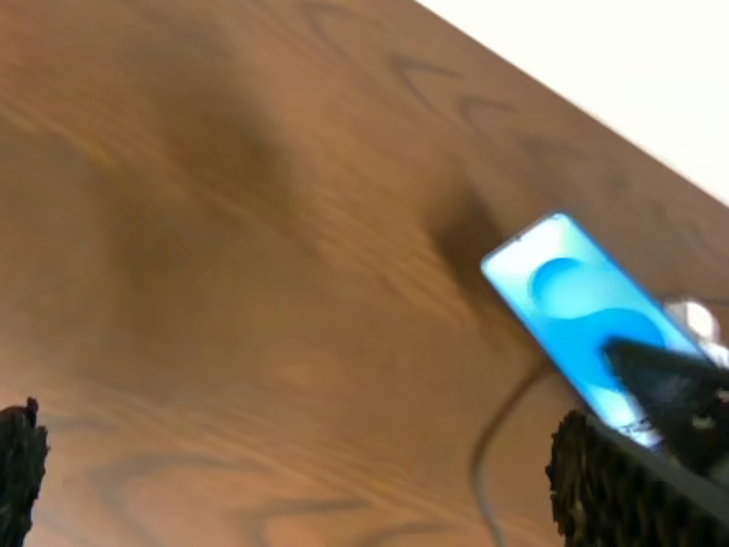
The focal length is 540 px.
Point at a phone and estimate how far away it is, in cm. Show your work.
Pixel: (582, 306)
Endpoints: (556, 365), (636, 285)
Apparent size = √((636 − 556)² + (365 − 285)²) = 113 px
Physical size ≈ 7.3 cm
Distance from the camera = focal length × physical size ÷ apparent size = 540 × 7.3 ÷ 113 = 34.9 cm
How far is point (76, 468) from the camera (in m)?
0.357
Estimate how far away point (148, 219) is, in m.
0.419
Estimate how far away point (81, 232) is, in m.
0.396
